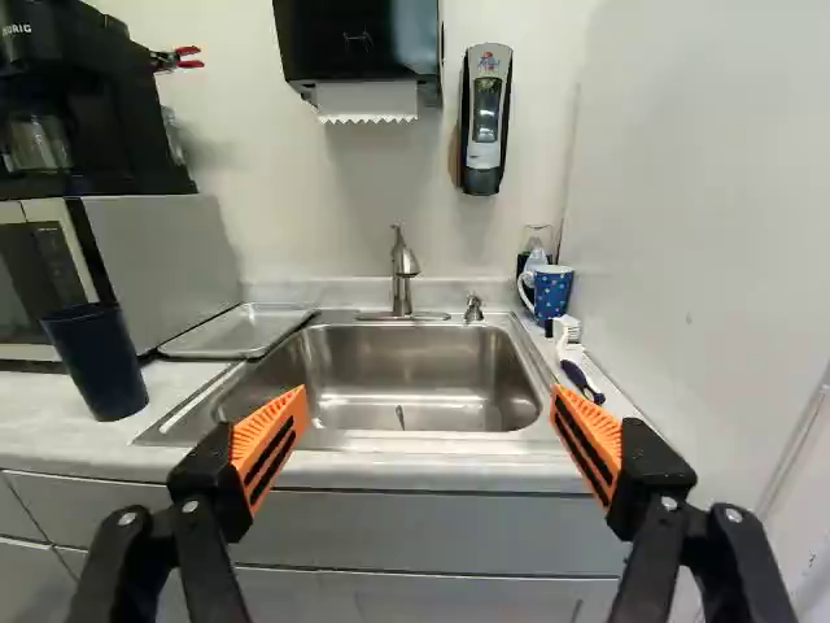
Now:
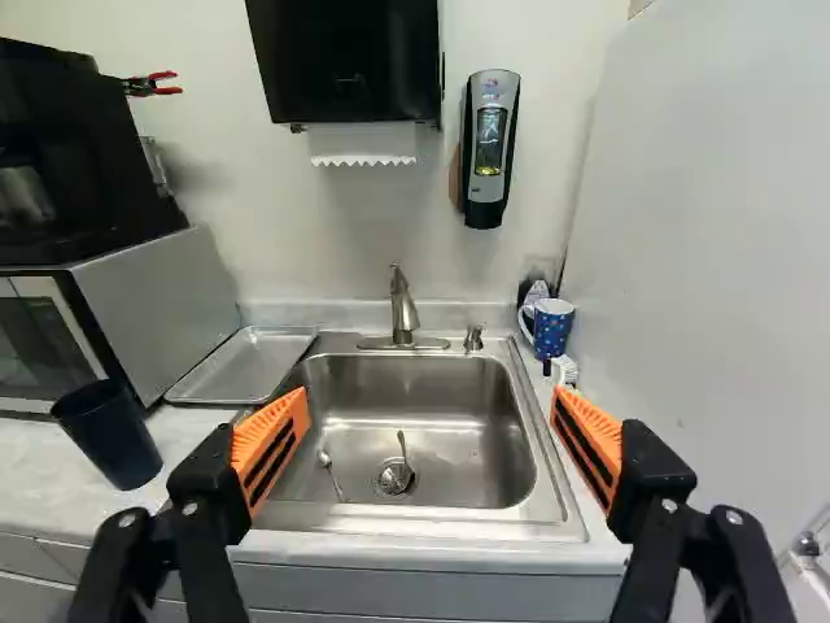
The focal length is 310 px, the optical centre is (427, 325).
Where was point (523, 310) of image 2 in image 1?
[522, 279]
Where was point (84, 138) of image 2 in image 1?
[111, 91]
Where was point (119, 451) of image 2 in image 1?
[105, 370]
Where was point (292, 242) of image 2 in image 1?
[296, 218]
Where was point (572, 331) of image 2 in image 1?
[572, 292]
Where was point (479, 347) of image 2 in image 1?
[479, 317]
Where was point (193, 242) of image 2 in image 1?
[201, 207]
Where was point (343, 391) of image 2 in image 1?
[341, 366]
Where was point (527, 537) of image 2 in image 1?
[529, 452]
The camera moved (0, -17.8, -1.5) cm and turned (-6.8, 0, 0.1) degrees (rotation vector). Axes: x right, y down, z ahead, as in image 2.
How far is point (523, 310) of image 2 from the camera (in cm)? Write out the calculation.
Match in image 1: (522, 279)
Lens distortion: small
Without the rotation = (522, 279) rotated by (6.8, 0, -0.1) degrees = (524, 240)
Disparity in y = 240 − 310 = -70 px
Pixels from centre = 240 − 325 = -85 px
Depth = (focal length × move down − pixels from centre × move ahead) / disparity = (310 × (-17.8) − (-85) × (-1.5)) / (-70) = (-5518 − 127.5) / (-70) = -5645.5 / (-70) = 80.7 cm
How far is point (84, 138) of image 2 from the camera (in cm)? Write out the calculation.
Match in image 1: (111, 91)
Lens distortion: too large to triangulate
Estimated depth ≈ 51.5 cm
